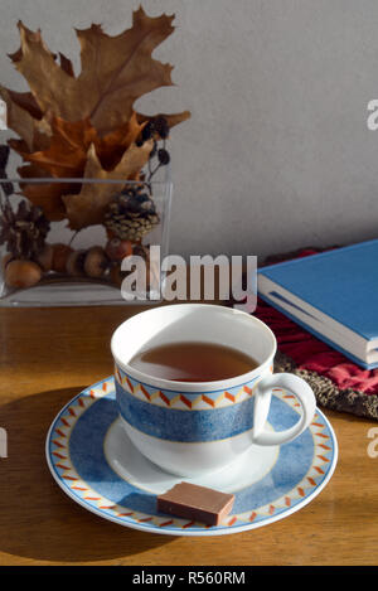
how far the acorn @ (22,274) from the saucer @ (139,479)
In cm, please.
around 25.0 centimeters
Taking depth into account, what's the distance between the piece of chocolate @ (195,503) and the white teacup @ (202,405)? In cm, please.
around 4.9 centimeters
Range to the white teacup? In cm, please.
around 51.3 centimeters
